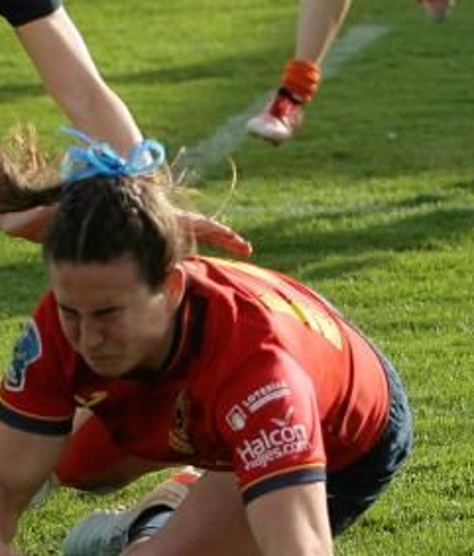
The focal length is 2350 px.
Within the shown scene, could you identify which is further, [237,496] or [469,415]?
[469,415]

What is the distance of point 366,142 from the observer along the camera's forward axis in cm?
867

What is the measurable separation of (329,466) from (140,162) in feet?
2.52

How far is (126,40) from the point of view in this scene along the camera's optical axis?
10.6 m

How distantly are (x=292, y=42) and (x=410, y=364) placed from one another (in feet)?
15.6

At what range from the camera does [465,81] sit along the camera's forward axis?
31.8ft

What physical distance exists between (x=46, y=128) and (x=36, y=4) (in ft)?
13.1

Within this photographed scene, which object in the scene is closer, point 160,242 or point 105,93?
point 160,242

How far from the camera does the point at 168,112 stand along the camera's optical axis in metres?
9.13

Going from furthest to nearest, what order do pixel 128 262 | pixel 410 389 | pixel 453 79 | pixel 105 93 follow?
pixel 453 79 > pixel 410 389 > pixel 105 93 > pixel 128 262

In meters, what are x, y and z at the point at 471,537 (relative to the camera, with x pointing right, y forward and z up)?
(0.47, 4.75, -0.52)

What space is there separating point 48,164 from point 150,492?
3.32 ft

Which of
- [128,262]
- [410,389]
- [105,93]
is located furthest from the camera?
[410,389]

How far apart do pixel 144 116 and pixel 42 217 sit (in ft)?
16.5

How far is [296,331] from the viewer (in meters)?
4.04

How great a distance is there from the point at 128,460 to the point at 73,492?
508 millimetres

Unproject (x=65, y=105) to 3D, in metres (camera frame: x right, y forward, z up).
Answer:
(-0.34, 4.71, 0.35)

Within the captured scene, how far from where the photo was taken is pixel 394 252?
7.11 metres

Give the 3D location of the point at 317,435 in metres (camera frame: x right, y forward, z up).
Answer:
(0.13, 3.86, -0.26)

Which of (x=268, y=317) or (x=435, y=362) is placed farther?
(x=435, y=362)

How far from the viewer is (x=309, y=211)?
7678 millimetres

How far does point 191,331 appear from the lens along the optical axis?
155 inches

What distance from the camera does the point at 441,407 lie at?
5621mm
